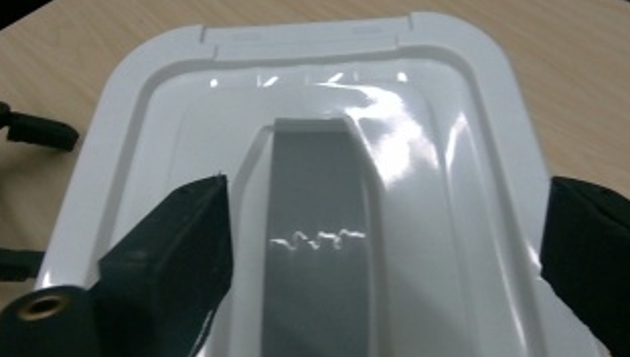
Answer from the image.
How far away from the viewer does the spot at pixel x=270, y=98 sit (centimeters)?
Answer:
roughly 27 cm
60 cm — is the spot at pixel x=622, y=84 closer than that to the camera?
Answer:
yes
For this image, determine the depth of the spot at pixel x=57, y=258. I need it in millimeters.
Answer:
roughly 216 mm
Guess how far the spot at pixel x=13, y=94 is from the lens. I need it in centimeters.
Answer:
roughly 37 cm
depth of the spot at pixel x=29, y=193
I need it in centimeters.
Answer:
roughly 33 cm
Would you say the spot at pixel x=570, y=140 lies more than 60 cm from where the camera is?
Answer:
no
